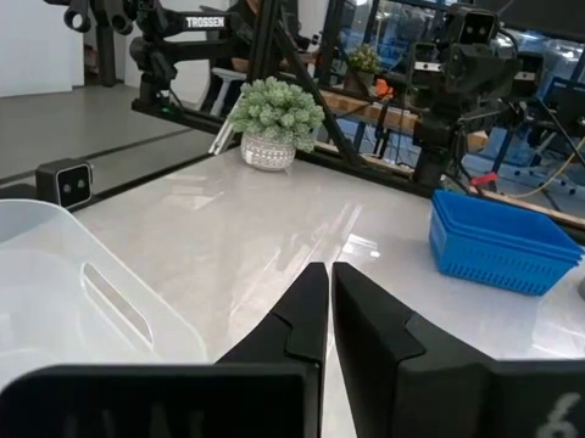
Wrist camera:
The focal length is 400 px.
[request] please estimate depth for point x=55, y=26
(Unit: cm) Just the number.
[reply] 338.8
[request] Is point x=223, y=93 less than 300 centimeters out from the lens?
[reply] yes
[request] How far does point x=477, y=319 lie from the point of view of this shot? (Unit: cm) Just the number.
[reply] 39.4
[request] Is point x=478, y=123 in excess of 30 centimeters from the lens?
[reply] yes
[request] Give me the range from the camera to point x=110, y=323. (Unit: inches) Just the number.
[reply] 11.8
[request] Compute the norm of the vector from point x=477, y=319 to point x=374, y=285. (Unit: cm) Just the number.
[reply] 36.0
